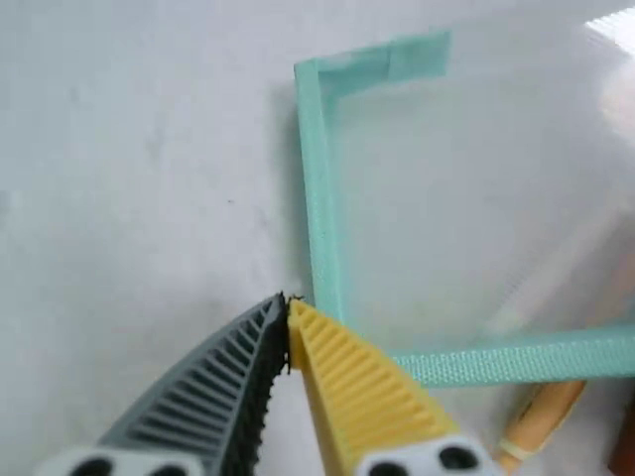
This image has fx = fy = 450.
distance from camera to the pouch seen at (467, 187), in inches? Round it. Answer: 7 in
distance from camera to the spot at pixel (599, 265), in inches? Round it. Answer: 6 in
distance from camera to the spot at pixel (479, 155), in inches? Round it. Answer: 7 in
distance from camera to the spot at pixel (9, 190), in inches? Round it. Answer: 9 in
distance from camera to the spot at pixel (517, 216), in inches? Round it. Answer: 7 in
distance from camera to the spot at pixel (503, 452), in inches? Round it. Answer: 6 in
